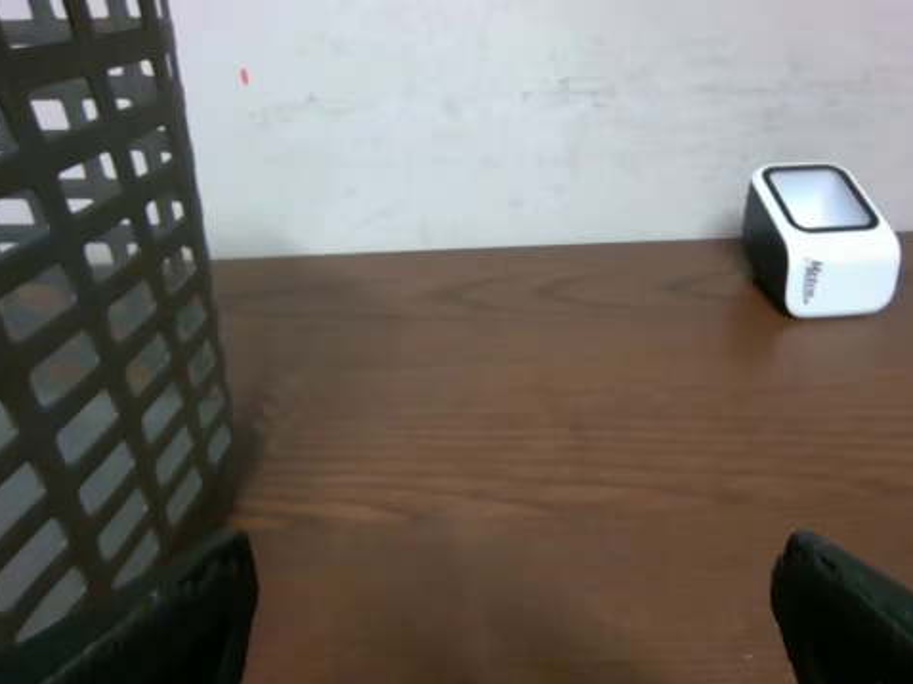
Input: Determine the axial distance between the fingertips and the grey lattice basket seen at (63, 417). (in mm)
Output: ~89 mm.
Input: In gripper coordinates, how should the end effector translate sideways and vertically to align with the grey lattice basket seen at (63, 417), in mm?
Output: Left by 138 mm, down by 31 mm.
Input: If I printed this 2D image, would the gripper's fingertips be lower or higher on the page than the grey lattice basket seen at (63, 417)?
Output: Lower.
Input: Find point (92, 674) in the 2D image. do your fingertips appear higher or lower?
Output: Higher.
